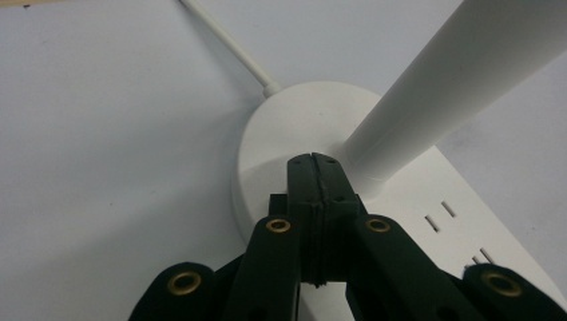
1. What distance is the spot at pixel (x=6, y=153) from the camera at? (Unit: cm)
Around 12 centimetres.
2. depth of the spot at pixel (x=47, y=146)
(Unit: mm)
130 millimetres, roughly.
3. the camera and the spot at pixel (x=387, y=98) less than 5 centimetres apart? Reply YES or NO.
NO
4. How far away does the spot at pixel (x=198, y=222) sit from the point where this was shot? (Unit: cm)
About 13 centimetres from the camera.
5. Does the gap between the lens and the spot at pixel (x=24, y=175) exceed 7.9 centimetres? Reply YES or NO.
YES
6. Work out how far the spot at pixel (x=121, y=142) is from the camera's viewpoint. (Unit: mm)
Its depth is about 138 millimetres.
